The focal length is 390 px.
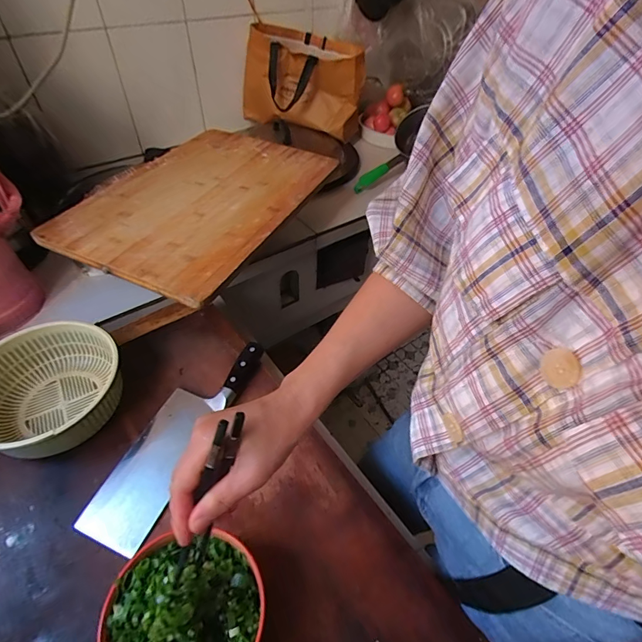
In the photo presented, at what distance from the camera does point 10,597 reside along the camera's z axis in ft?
1.38

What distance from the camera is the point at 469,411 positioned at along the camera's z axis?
0.24m

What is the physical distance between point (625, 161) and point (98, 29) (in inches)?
46.42

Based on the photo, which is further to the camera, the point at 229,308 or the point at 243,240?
the point at 229,308

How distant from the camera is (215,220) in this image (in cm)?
68.5

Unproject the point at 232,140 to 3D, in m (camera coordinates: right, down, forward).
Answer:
(-0.210, -0.424, 0.920)

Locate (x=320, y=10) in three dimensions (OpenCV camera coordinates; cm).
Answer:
(-0.2, -99.8, 126.0)

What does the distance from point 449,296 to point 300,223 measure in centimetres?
69.9

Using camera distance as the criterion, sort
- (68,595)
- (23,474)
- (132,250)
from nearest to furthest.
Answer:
(68,595)
(23,474)
(132,250)

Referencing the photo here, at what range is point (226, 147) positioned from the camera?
0.89 m

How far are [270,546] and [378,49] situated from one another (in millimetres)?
1547

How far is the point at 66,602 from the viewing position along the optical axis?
1.382 feet

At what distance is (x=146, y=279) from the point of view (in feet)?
1.88

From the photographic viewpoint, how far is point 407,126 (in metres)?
1.14

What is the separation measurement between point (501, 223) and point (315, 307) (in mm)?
994

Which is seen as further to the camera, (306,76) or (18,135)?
(306,76)

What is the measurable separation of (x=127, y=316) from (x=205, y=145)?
0.44 metres

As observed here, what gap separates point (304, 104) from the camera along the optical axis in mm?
1142

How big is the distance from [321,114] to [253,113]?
23.8cm

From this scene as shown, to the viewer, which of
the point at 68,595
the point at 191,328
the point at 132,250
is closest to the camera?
the point at 68,595

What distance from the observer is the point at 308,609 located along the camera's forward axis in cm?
42.8

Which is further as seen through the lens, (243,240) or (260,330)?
(260,330)

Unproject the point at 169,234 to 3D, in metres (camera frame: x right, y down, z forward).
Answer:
(-0.251, -0.144, 0.649)
